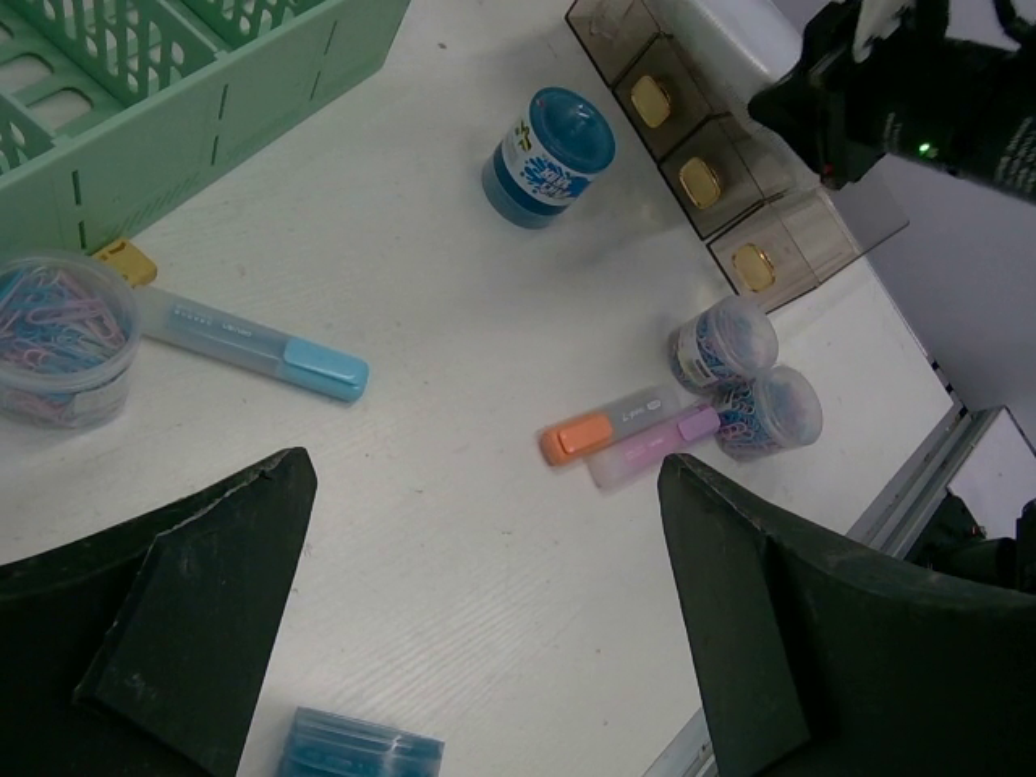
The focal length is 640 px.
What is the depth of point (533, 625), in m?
0.352
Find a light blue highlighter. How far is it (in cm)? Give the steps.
Position in the image: (259, 340)
Edges: (241, 366), (255, 324)
Size in pixels = √((255 − 241)² + (366 − 324)²) = 44 px
Actual size ≈ 2.2 cm
Depth = focal length × actual size / size in pixels = 640 × 2.2 / 44 = 32.0 cm
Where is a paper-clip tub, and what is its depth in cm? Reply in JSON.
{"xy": [57, 340], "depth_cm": 24.9}
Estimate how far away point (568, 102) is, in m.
0.406
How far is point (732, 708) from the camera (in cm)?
10.3
